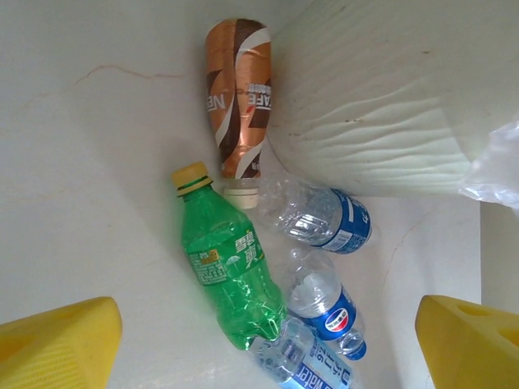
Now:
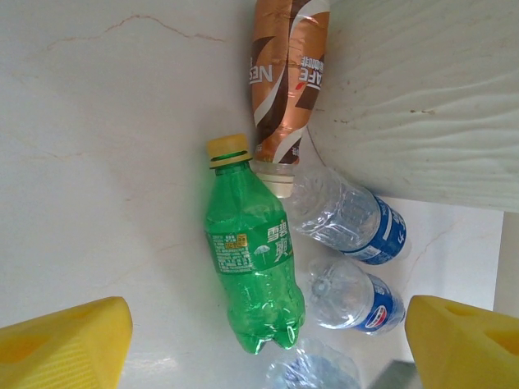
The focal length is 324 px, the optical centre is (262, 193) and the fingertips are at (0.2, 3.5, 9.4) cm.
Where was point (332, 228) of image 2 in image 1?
[299, 228]
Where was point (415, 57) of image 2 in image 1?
[341, 75]
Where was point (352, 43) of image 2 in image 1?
[294, 66]
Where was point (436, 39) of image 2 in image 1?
[354, 60]
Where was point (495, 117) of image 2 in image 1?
[408, 121]
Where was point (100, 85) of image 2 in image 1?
[75, 131]
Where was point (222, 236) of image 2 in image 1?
[196, 254]
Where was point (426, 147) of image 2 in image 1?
[364, 150]
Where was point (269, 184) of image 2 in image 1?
[235, 198]
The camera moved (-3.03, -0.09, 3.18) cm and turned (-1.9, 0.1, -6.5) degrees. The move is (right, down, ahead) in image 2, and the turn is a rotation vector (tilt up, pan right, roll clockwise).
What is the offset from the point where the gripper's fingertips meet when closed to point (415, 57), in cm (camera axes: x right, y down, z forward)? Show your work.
Match in image 1: (341, 75)
Lens distortion: small
Without the rotation = (341, 75) rotated by (1.9, -0.1, 6.5) degrees = (355, 73)
Disparity in x = 355 - 415 = -60 px
Pixels from centre = 355 - 262 = 93 px
Depth = (focal length * move right - pixels from centre * move ahead) / disparity = (324 * (-3.03) - 93 * 3.18) / (-60) = (-981.72 - 295.74) / (-60) = -1277.46 / (-60) = 21.3 cm
Right of the camera ~ 10.2 cm
Down from the camera ~ -9.0 cm
From the fingertips = (right, down, depth) - fingertips = (10.2, -9.0, 21.3) - (0.2, 3.5, 9.4) = (10.0, -12.5, 11.9) cm
Between the fingers? no
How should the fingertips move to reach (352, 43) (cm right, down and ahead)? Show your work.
Match in image 1: (294, 66)
Lens distortion: small
Without the rotation = (294, 66) rotated by (1.9, -0.1, 6.5) degrees = (309, 58)
Disparity in x = 309 - 352 = -43 px
Pixels from centre = 309 - 262 = 47 px
Depth = (focal length * move right - pixels from centre * move ahead) / disparity = (324 * (-3.03) - 47 * 3.18) / (-43) = (-981.72 - 149.46) / (-43) = -1131.18 / (-43) = 26.3 cm
Right of the camera = (x - centre x) * depth / focal length = (352 - 262) * 26.3 / 324 = 7.3 cm
Down from the camera = (y - centre y) * depth / focal length = (43 - 193) * 26.3 / 324 = -12.2 cm
From the fingertips = (right, down, depth) - fingertips = (7.3, -12.2, 26.3) - (0.2, 3.5, 9.4) = (7.1, -15.7, 16.9) cm
Between the fingers? no
